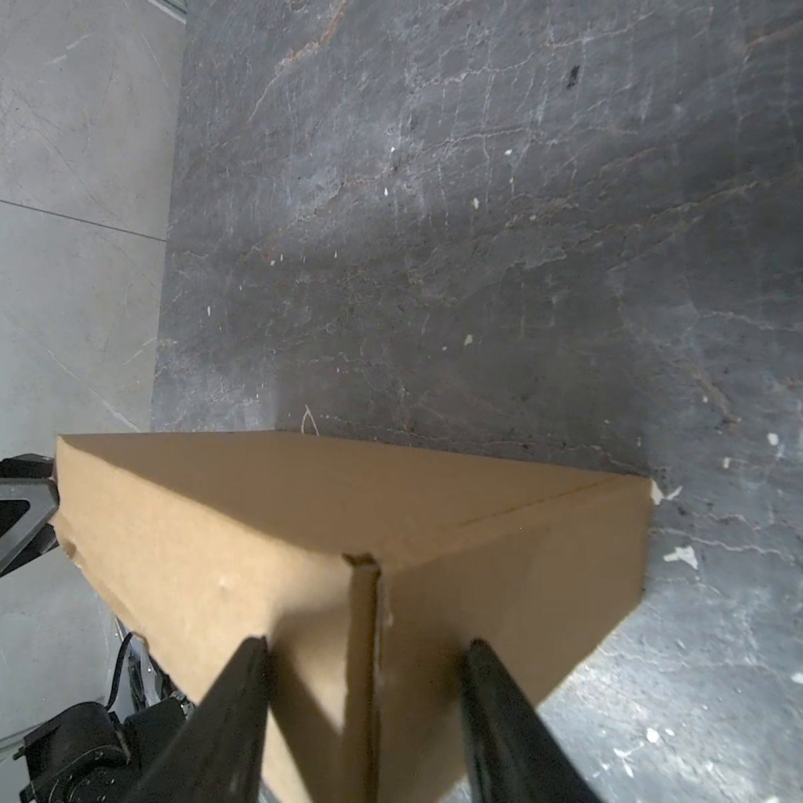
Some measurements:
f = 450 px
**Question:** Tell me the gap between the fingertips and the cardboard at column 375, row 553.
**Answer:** roughly 2.9 cm

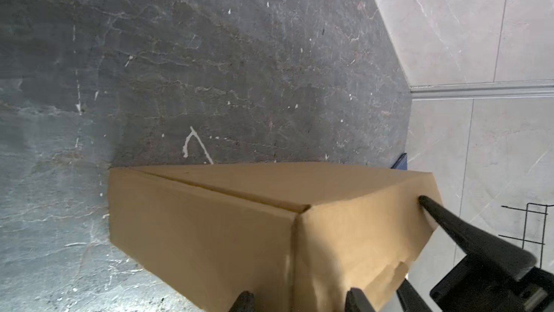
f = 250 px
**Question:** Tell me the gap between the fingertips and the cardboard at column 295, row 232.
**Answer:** roughly 3.1 cm

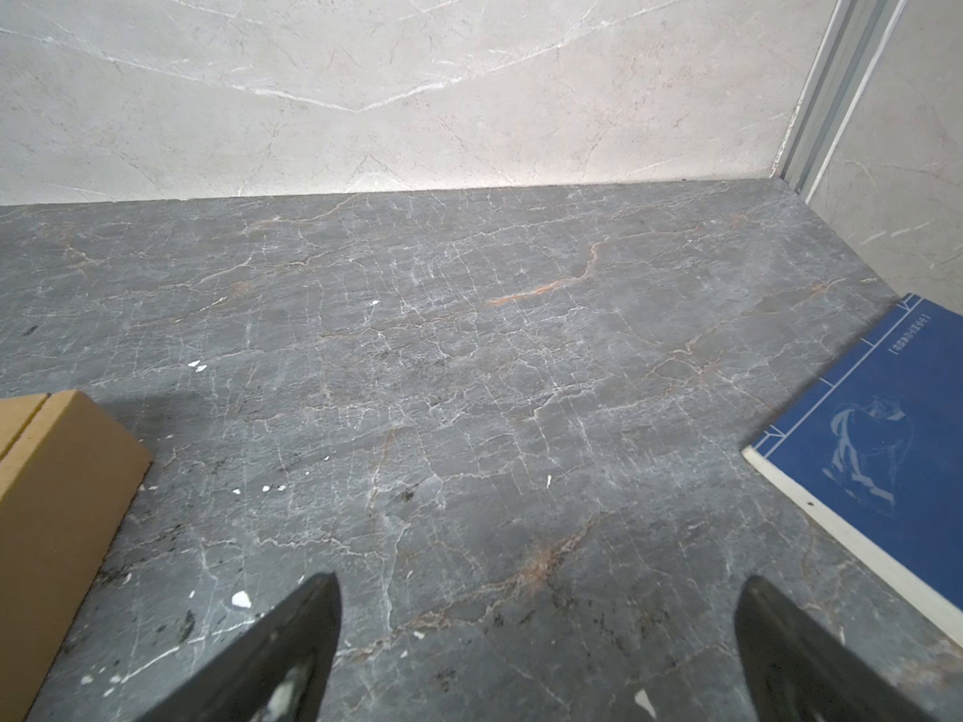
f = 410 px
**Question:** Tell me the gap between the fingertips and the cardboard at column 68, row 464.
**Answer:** roughly 20.2 cm

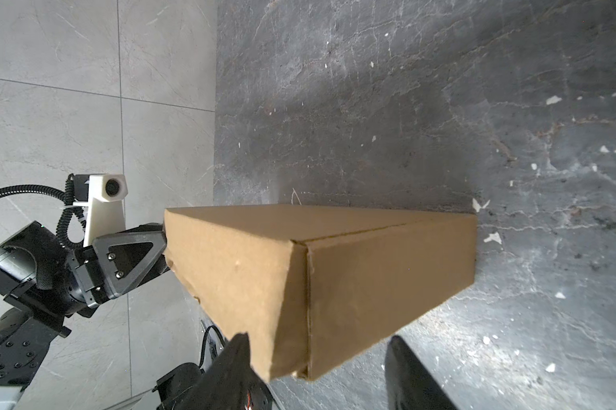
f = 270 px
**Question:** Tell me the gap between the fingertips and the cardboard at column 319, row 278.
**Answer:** roughly 2.2 cm

